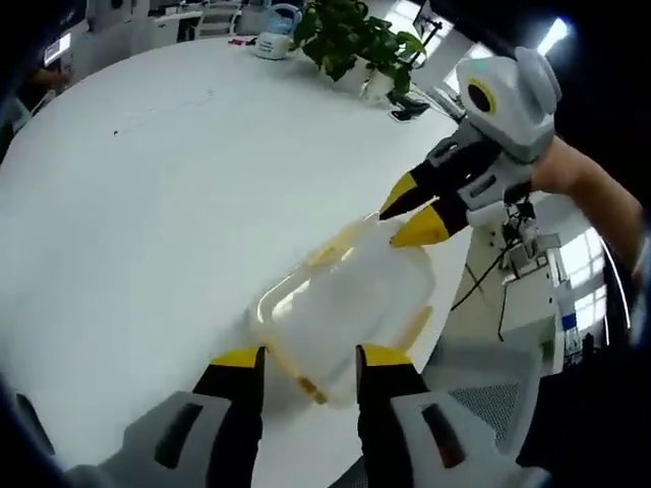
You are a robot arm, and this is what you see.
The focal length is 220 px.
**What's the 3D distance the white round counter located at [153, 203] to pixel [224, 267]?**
12.4 cm

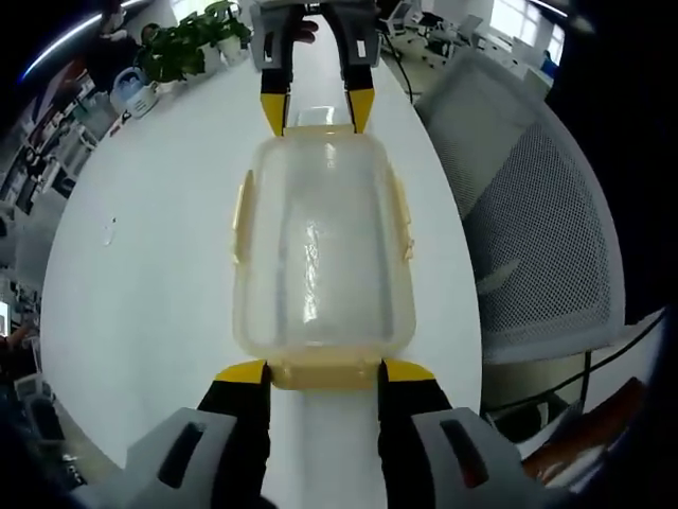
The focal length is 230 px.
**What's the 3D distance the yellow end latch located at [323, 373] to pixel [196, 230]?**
25.0 cm

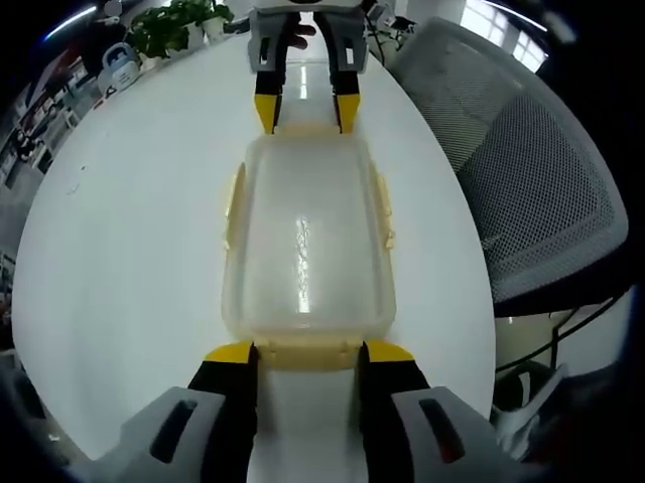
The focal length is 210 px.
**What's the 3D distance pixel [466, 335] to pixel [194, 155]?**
30.4 cm

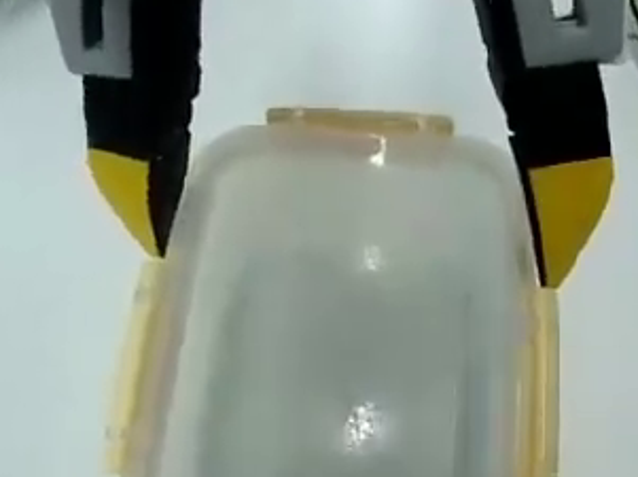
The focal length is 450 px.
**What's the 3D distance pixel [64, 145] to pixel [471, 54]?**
28.1 cm

